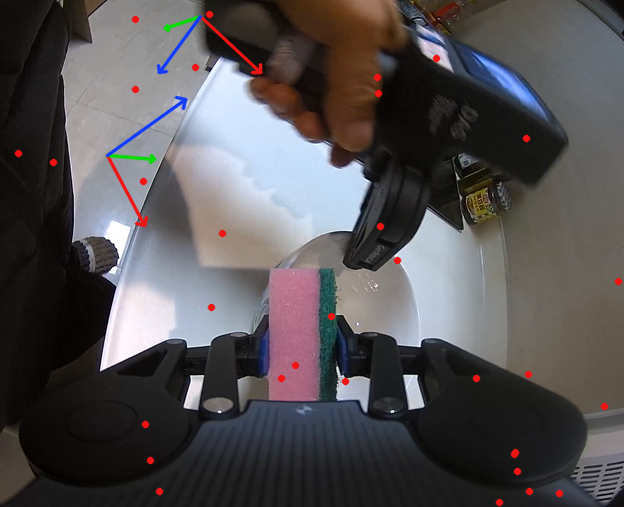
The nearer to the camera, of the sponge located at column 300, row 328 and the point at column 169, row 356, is the point at column 169, row 356.
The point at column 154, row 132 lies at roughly 40.1 inches from the camera.
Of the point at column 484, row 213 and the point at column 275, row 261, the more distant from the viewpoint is the point at column 484, row 213.
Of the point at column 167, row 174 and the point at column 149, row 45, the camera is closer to the point at column 167, row 174.
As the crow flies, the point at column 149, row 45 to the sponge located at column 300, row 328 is 64.8 inches.
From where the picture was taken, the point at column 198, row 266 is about 7.5 inches away.
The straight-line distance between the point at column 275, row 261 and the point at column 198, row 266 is 2.4 inches.
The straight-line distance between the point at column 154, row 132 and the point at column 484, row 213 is 46.2 inches.
